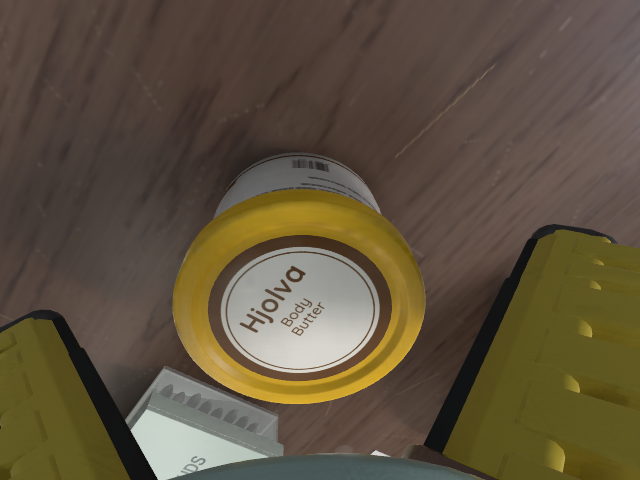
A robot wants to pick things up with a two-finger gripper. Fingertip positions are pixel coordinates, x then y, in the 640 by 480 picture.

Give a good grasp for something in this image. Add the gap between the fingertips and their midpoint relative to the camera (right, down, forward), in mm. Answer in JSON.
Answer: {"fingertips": [[163, 260], [431, 252]], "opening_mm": 90, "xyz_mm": [-7, 5, 151]}

